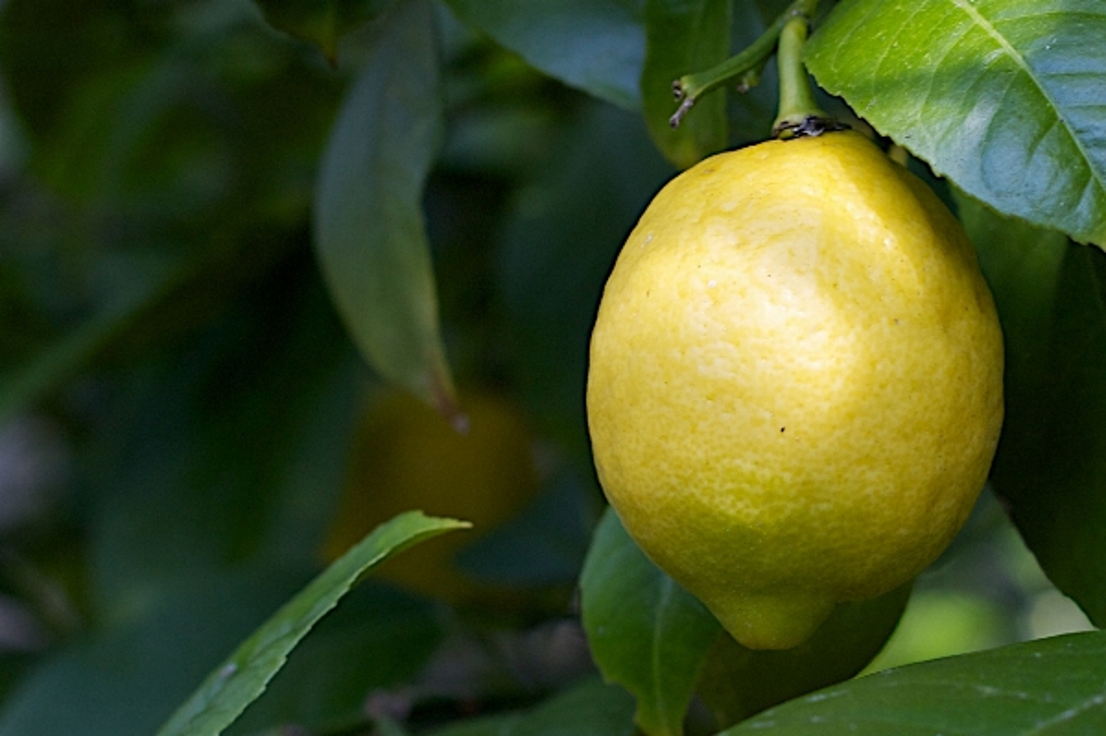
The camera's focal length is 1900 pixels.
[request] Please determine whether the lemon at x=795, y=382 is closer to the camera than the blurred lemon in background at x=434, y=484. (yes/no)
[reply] Yes.
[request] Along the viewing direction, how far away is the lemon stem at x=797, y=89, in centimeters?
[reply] Maybe 33.0 centimeters.
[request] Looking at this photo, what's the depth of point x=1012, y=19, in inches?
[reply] I'd estimate 12.3 inches.
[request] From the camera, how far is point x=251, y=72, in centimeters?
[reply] Around 64.8 centimeters.
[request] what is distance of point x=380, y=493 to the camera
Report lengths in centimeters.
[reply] Depth: 58.1 centimeters.
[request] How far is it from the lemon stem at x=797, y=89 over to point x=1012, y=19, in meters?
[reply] 0.039 meters
